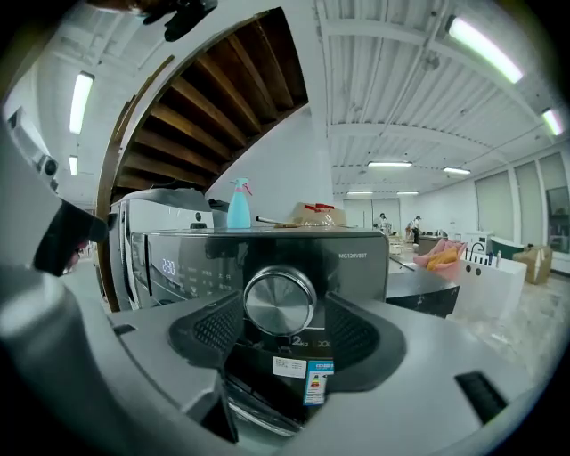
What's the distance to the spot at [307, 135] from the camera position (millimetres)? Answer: I'd estimate 1635 mm.
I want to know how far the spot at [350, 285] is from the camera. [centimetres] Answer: Depth: 9.9 cm.
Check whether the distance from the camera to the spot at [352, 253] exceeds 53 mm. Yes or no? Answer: yes
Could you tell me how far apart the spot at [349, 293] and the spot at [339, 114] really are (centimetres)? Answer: Somewhere around 272.6 cm.
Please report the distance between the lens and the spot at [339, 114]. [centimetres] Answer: It's roughly 179.6 cm from the lens.
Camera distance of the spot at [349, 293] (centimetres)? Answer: About 9.8 cm.
